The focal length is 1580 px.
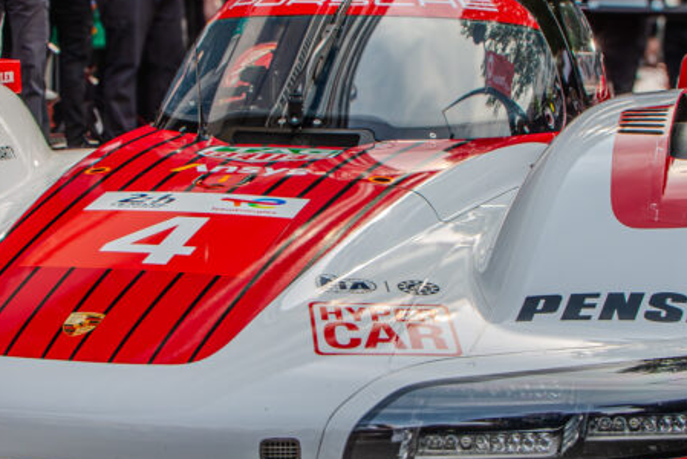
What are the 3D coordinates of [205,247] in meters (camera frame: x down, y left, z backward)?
(0.03, 0.27, -3.11)

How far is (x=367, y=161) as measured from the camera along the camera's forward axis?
3574 millimetres

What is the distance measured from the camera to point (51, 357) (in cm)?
283

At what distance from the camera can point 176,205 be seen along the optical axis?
3323mm

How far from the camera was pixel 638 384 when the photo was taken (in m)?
2.62

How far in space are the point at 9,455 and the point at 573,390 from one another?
0.96 metres

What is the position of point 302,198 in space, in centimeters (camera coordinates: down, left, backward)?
(-7, 9, -331)

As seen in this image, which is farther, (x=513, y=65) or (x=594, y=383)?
(x=513, y=65)

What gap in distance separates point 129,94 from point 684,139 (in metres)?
4.76

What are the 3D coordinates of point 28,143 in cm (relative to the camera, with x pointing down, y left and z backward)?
(-23, 83, -418)

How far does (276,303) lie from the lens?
2.92 meters

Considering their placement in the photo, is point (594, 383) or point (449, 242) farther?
point (449, 242)

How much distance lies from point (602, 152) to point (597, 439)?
31.3 inches

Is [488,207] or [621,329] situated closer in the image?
[621,329]

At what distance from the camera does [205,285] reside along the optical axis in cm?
297

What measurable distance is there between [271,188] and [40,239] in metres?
0.50

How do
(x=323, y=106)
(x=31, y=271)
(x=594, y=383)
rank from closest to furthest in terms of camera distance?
(x=594, y=383)
(x=31, y=271)
(x=323, y=106)

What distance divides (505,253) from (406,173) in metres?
0.45

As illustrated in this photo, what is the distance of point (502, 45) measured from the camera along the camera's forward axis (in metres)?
4.03

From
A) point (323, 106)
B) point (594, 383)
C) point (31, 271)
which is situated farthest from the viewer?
point (323, 106)

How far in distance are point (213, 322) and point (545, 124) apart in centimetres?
140

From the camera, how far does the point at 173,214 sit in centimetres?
327

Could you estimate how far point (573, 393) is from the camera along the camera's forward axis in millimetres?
2613
